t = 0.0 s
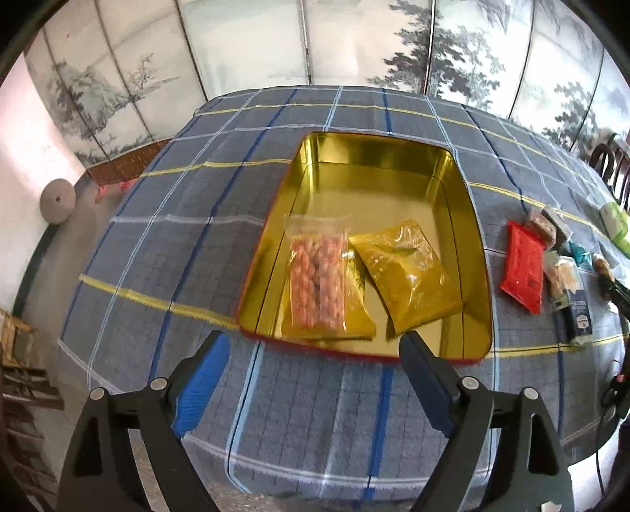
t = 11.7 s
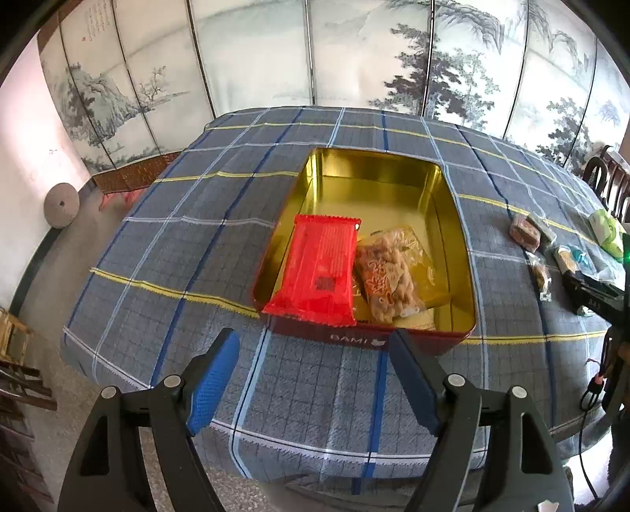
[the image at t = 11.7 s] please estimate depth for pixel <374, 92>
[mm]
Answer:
Pixel <374, 92> sits about 827 mm away.
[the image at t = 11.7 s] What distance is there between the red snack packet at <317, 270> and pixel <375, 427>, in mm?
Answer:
Best guess: 131 mm.
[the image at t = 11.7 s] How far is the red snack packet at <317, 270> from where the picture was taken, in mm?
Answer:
Around 178 mm.
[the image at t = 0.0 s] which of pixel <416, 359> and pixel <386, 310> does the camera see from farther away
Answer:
The farther one is pixel <386, 310>.
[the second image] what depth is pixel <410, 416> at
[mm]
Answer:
The depth is 156 mm.
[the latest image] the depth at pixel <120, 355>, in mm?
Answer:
About 193 mm from the camera.
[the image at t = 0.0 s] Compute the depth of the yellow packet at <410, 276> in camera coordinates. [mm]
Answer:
I'd say 177 mm.
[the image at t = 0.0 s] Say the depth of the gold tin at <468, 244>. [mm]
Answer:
186 mm, roughly.
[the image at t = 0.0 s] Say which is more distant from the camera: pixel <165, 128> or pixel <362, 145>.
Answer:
Probably pixel <165, 128>.
